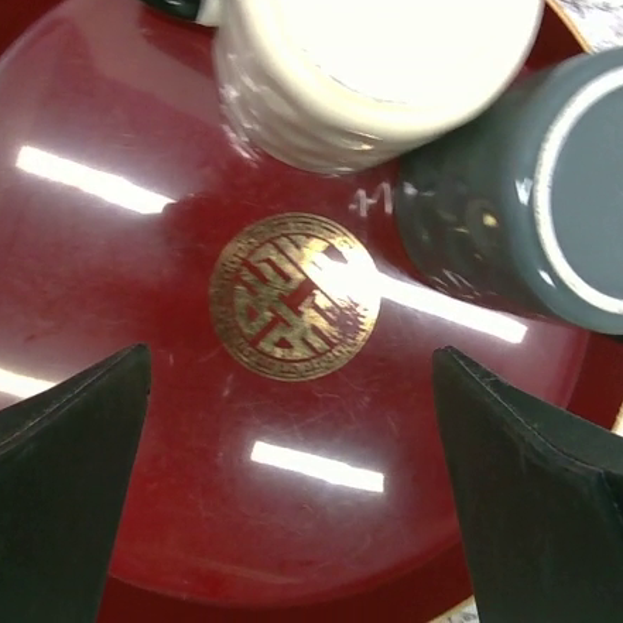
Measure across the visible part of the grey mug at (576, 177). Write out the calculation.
Physical size ≈ 7.6 cm
Edges: (542, 315), (609, 49)
Apparent size = √((609 - 542)² + (315 - 49)²) = 274 px
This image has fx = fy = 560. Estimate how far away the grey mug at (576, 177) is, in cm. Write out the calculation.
Depth = focal length × physical size / apparent size = 560 × 7.6 / 274 = 15.5 cm
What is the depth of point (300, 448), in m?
0.24
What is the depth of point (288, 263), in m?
0.23
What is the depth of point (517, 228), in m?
0.15
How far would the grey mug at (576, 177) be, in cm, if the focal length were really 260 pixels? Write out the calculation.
Depth = focal length × physical size / apparent size = 260 × 7.6 / 274 = 7.2 cm
